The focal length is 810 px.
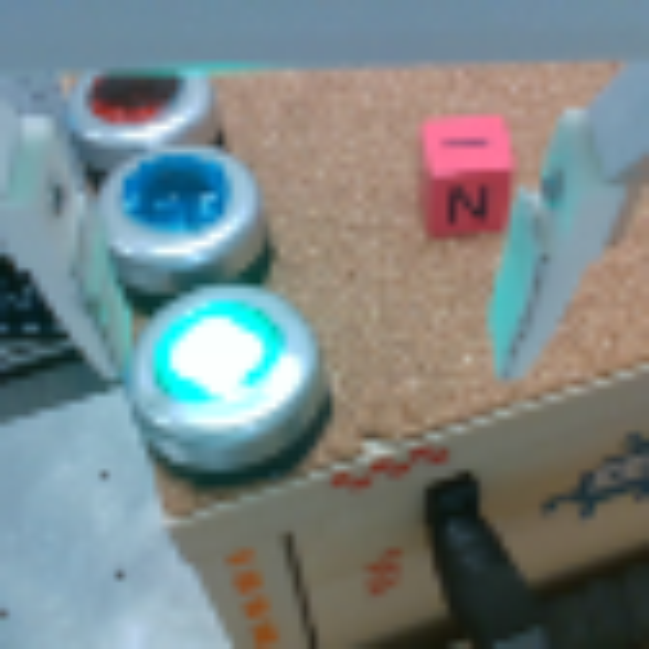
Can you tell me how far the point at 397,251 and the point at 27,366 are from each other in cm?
202.9

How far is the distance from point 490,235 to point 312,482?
0.449 ft

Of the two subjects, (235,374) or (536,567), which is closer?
(235,374)

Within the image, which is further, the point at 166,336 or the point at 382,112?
the point at 382,112

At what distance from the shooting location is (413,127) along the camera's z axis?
403mm

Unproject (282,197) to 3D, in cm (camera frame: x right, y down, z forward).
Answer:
(-2.4, -6.1, 38.0)

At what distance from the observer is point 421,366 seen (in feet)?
1.035

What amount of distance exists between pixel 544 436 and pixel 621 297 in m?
0.064

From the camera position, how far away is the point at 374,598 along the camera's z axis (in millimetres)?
422

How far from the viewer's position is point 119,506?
788 millimetres

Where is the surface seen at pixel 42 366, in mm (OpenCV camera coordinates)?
(-789, 111, 2224)

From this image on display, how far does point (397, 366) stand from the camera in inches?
12.45

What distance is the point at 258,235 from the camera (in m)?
0.327

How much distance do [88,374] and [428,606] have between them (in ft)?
6.282

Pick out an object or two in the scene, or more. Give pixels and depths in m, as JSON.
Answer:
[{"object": "small red block", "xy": [467, 173], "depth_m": 0.330}, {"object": "red button", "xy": [135, 104], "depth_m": 0.360}, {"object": "blue button", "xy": [173, 204], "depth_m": 0.315}, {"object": "green button", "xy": [220, 359], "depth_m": 0.275}]

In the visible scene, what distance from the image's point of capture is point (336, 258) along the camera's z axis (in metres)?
0.354

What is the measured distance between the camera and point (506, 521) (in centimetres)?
39.3

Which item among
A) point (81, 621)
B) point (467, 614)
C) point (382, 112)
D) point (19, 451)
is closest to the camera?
point (467, 614)
